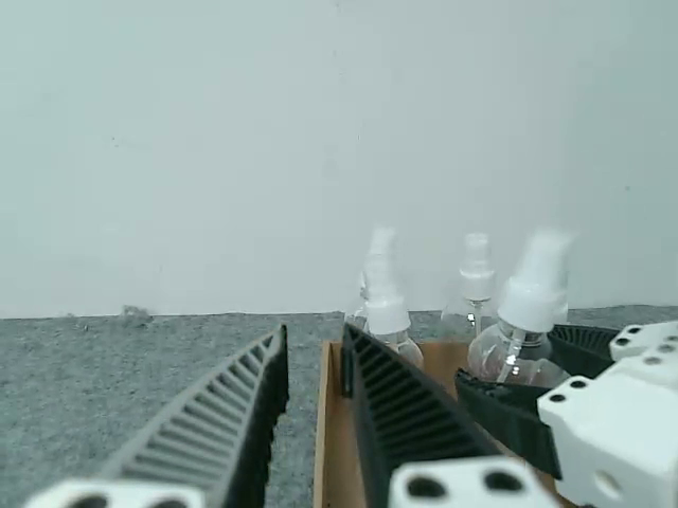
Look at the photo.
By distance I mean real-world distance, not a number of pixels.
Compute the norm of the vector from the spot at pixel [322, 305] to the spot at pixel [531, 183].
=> About 26.3cm
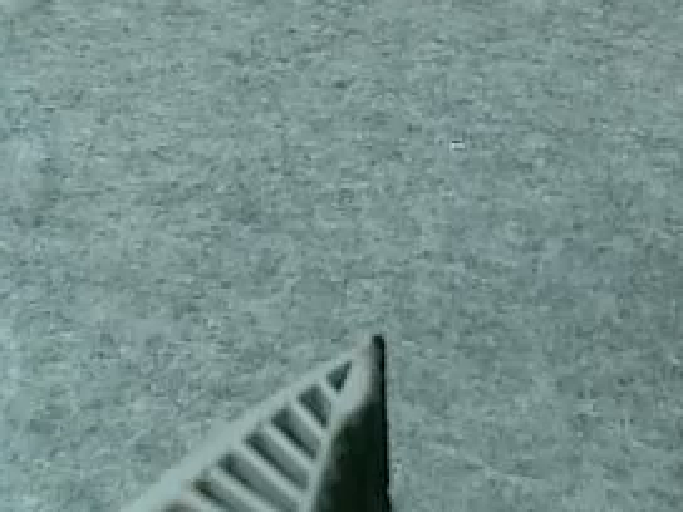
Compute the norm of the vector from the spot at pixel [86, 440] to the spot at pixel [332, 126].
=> About 14.2cm
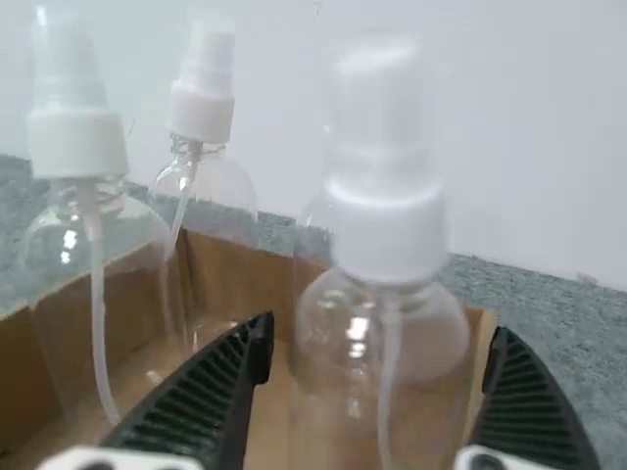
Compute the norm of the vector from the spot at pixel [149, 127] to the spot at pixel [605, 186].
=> About 39.7cm
